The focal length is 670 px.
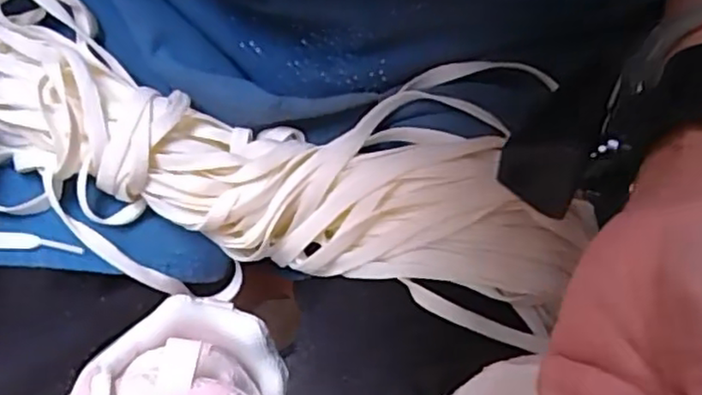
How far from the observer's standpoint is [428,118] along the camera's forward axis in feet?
1.106

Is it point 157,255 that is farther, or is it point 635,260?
point 157,255

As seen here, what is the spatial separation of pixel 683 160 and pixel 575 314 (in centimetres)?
5.8

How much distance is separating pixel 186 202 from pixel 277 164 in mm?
49

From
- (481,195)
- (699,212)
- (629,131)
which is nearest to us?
(699,212)

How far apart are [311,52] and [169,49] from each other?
0.072 m

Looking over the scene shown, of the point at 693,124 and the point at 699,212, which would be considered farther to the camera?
the point at 693,124

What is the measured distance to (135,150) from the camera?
316 millimetres

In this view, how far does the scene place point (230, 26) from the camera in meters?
0.349

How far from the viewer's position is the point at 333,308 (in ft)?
1.071

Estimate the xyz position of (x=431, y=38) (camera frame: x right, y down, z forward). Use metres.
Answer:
(0.040, -0.079, 0.343)

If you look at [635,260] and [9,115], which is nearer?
[635,260]

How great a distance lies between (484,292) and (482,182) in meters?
0.052

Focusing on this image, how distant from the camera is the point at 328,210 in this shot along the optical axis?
32.7 centimetres

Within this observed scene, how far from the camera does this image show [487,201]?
1.009 feet

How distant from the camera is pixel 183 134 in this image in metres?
0.334

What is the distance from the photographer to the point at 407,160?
324mm

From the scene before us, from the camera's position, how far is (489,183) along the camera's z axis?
1.019 ft

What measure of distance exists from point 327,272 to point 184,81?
0.120 metres

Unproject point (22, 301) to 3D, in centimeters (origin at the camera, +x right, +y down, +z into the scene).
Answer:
(-15.0, 4.8, 30.0)

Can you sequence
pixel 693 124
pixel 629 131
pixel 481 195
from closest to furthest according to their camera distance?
pixel 693 124, pixel 629 131, pixel 481 195

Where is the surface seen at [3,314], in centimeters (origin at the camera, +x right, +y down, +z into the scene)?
(-15.6, 5.3, 29.5)

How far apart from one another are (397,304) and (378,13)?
14.0cm
